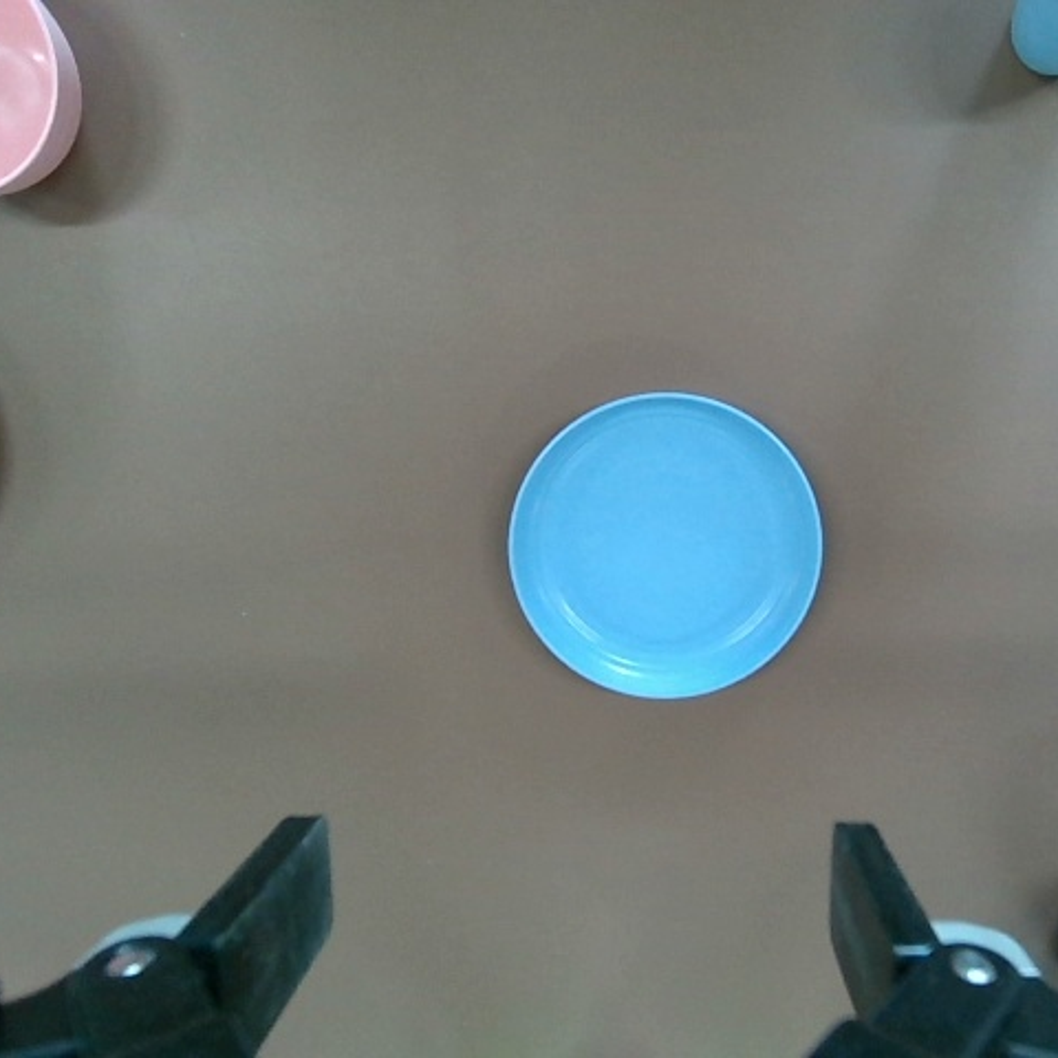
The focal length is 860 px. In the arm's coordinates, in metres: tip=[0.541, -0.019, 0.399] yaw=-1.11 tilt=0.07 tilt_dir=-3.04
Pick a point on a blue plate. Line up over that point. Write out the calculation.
Blue plate: at (666, 547)
Where the gripper would land: (636, 516)
Gap right in the picture ≈ 0.020 m
Gap up in the picture ≈ -0.021 m
Picture right, in the arm's axes = (cos(yaw), sin(yaw)) = (cos(-1.11), sin(-1.11)) = (0.445, -0.896)
Picture up, in the arm's axes = (-sin(yaw), cos(yaw)) = (0.896, 0.445)
Move = gap right × picture right + gap up × picture up = 0.020 × (0.445, -0.896) + (-0.021) × (0.896, 0.445) = (-0.010, -0.027) m
New position = tip + move = (0.541, -0.019) + (-0.010, -0.027) = (0.531, -0.046) m
Length of the move = √((-0.010)² + (-0.027)²) = 0.029 m
Lined up already (within 0.02 m)? 0.029 ≥ 0.02, so no
